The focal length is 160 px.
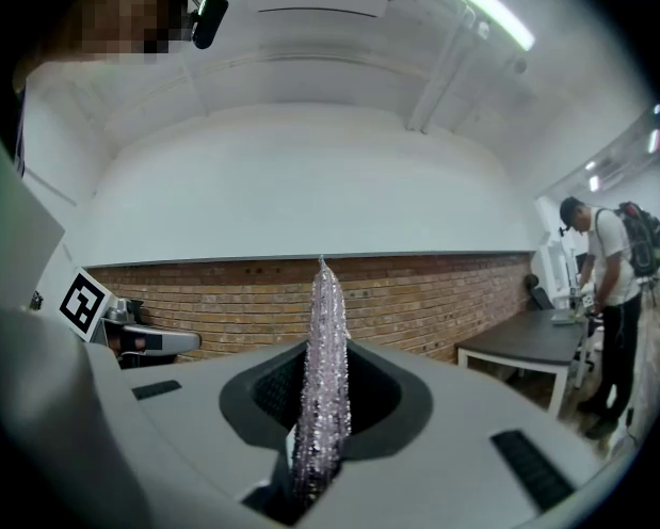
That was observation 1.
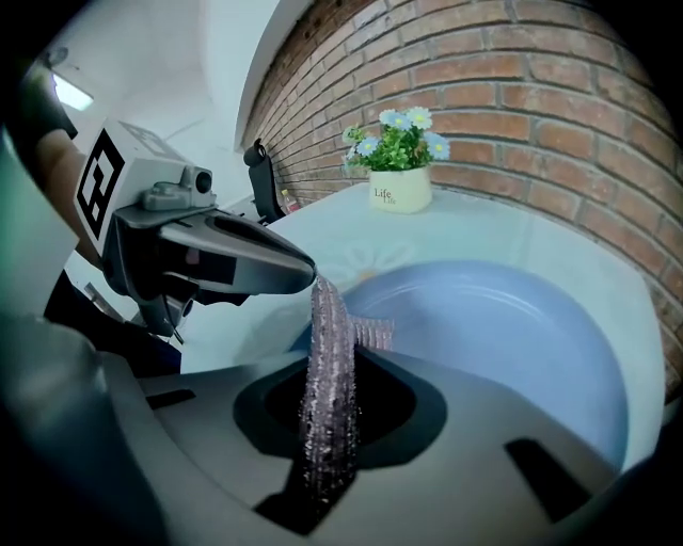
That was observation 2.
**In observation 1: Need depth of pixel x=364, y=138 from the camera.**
Approximately 112.2 cm.

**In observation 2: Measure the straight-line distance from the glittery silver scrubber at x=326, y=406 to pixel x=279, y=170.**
151.8 cm or so.

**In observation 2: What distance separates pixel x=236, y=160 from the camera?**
I'd estimate 180.6 cm.

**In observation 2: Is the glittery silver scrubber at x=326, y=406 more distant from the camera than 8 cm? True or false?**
False.

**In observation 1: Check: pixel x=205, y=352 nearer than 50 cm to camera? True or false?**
False.

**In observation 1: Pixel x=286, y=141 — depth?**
Pixel x=286, y=141 sits about 102.1 cm away.

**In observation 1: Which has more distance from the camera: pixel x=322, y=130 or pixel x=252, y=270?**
I think pixel x=322, y=130.

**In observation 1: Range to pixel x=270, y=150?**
The depth is 98.5 cm.

